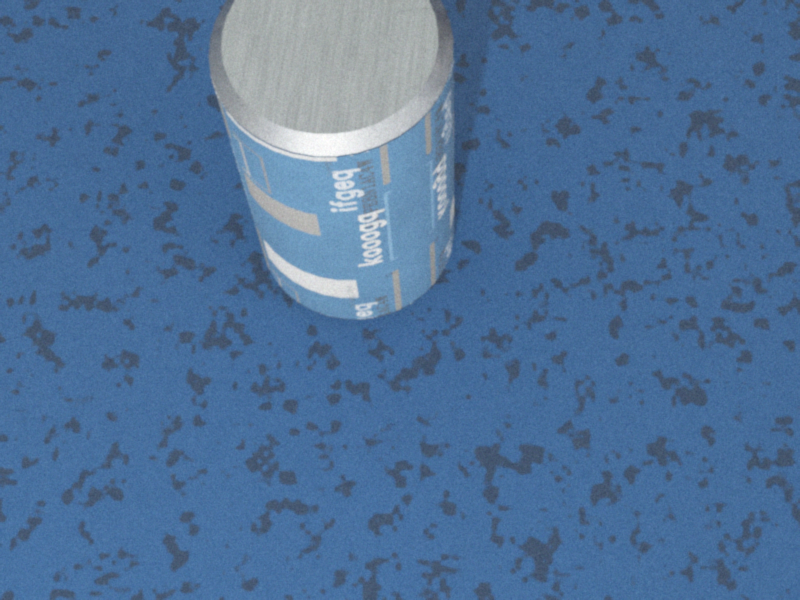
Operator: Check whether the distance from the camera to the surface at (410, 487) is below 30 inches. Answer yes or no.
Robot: yes
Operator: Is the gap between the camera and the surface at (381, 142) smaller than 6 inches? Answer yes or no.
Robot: no
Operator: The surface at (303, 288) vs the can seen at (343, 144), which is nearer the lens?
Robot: the can seen at (343, 144)
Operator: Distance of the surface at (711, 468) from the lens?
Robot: 17.9 inches
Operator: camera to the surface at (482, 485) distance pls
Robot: 18.0 inches
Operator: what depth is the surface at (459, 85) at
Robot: 20.2 inches
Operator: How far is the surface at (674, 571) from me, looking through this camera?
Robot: 17.5 inches
